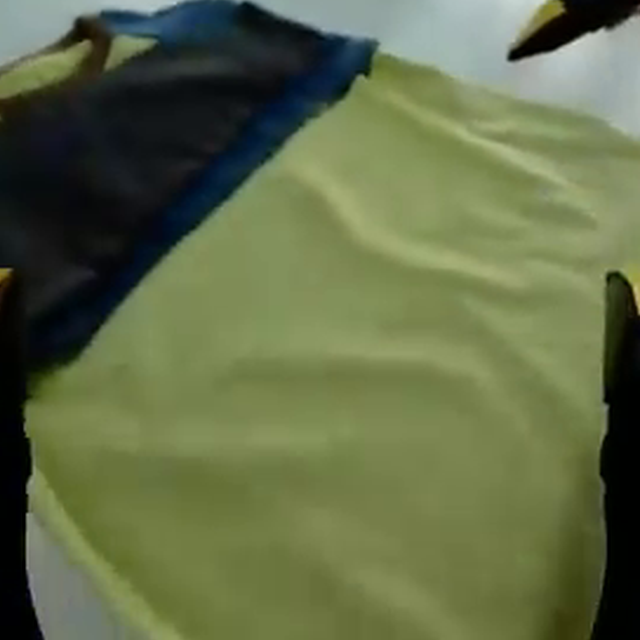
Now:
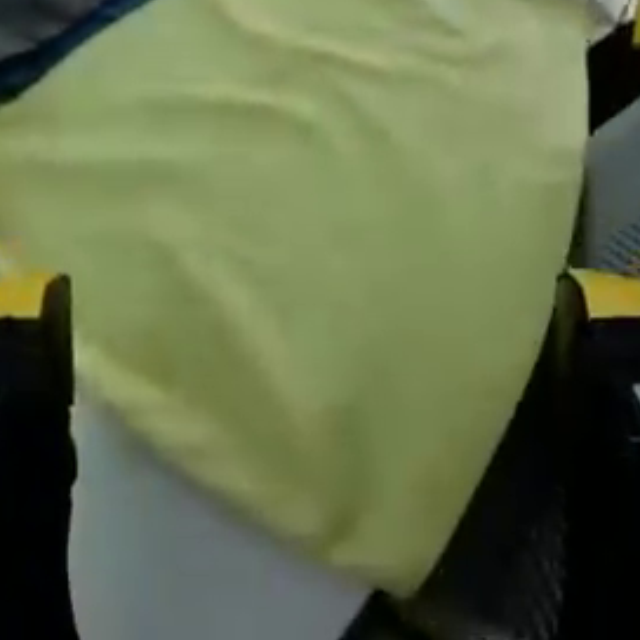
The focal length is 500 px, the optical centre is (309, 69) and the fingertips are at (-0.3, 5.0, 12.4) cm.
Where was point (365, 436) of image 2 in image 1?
out of view
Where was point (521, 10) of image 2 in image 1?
[635, 176]
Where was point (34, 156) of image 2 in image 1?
[111, 446]
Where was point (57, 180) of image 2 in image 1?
[150, 485]
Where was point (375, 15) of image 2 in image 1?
[495, 205]
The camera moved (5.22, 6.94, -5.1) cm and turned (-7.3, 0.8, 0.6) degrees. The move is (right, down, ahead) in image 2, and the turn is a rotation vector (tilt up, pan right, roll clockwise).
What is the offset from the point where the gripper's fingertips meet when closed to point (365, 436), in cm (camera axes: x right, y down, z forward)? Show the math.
Same point in image 1: out of view, so can't triangulate
Depth by eye: about 11.0 cm
Right of the camera: about 1.5 cm
Down from the camera: about 10.1 cm
Offset = (right, down, depth) - fingertips = (1.5, 10.1, 11.0) - (-0.3, 5.0, 12.4) = (1.8, 5.1, -1.4) cm
Between the fingers? no
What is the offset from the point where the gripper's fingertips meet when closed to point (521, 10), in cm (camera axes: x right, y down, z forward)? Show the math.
Same point in image 1: (635, 176)
Lens distortion: too large to triangulate
Depth by eye: about 31.7 cm
Right of the camera: about 14.4 cm
Down from the camera: about -4.0 cm
Offset = (right, down, depth) - fingertips = (14.4, -4.0, 31.7) - (-0.3, 5.0, 12.4) = (14.7, -9.0, 19.3) cm
Between the fingers? no
